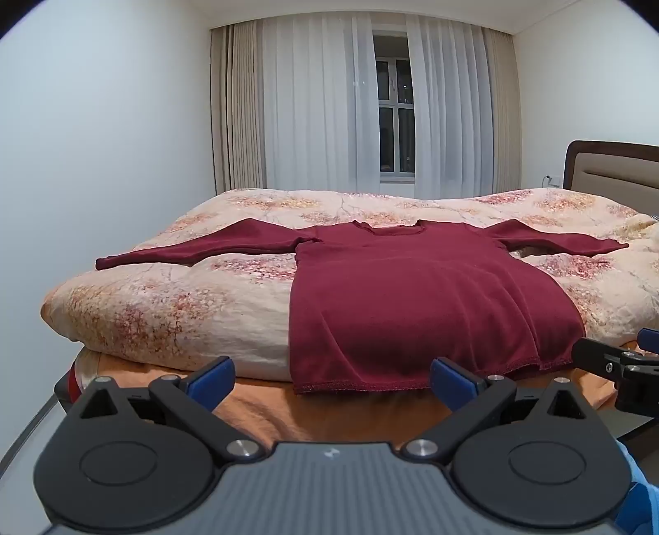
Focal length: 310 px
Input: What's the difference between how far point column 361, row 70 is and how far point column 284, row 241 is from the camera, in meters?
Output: about 1.82 m
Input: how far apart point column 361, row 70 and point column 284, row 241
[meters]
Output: about 2.69 m
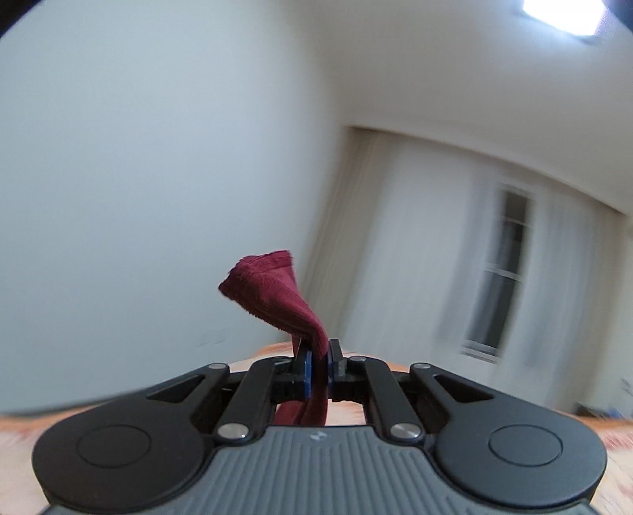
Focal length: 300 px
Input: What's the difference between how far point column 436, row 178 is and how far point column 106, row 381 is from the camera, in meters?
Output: about 1.43 m
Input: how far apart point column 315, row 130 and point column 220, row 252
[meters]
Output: about 1.28 m
